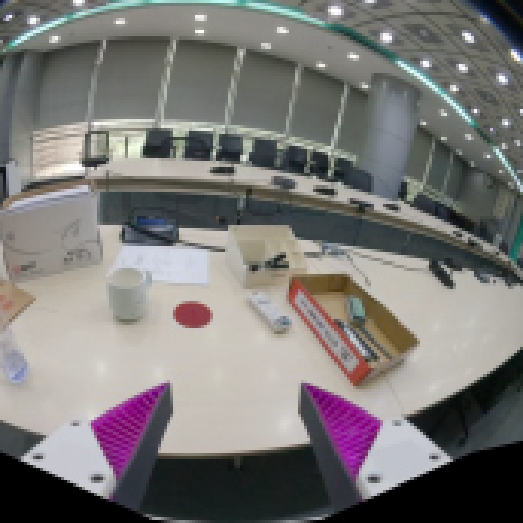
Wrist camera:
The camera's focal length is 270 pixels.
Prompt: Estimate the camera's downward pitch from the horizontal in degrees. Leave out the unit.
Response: 27

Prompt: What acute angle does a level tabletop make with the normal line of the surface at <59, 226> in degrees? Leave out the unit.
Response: 1

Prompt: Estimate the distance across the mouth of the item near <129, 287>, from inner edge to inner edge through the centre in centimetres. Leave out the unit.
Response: 7.4

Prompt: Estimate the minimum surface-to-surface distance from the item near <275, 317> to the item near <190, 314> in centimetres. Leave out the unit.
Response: 10.6

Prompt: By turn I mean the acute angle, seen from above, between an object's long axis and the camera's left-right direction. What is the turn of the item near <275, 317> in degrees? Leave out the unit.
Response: 52

